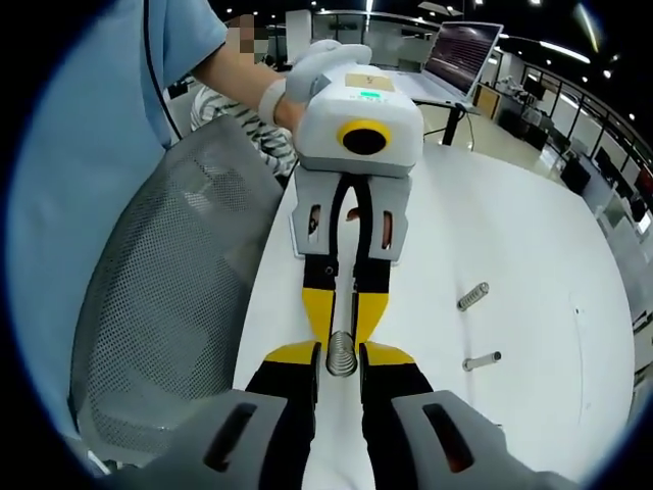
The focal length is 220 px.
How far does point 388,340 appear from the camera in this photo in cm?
21.8

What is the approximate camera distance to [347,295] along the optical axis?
9.86 inches

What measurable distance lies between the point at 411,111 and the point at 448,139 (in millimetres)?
681

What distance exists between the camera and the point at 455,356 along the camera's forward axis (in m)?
0.201

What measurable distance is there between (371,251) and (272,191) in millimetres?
260

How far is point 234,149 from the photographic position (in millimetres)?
265

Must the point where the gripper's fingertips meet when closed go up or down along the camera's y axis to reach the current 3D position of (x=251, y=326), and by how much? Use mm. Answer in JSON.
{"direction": "down", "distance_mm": 27}

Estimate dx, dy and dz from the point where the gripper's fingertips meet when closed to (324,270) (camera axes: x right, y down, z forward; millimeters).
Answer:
(-11, -49, 12)

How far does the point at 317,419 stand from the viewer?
0.168m

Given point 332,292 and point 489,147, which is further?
point 489,147

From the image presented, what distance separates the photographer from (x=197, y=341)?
7.66 inches

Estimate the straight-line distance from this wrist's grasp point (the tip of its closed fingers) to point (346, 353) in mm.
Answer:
8

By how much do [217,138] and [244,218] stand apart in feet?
0.410

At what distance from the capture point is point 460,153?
0.471 metres

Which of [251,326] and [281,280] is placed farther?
[281,280]

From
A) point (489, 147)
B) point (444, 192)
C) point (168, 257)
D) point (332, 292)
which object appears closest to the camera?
point (332, 292)

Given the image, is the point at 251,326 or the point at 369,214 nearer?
the point at 369,214

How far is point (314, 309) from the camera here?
0.136 metres

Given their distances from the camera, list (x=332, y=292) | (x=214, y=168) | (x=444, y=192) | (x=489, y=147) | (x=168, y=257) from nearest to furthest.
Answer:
(x=332, y=292)
(x=168, y=257)
(x=214, y=168)
(x=444, y=192)
(x=489, y=147)

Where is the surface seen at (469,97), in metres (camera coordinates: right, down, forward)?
(0.290, -0.329, 0.312)

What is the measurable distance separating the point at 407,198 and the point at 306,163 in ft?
0.240

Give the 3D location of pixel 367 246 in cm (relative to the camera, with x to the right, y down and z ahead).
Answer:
(2.1, -0.2, 14.1)

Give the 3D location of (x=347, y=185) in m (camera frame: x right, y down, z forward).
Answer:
(0.009, -0.047, 0.152)

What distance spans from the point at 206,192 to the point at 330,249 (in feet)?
0.648

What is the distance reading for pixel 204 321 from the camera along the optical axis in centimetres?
21.0

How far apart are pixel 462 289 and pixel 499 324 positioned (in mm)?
77

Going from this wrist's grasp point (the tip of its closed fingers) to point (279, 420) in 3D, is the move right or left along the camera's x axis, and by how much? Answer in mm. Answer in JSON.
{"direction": "left", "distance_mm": 20}
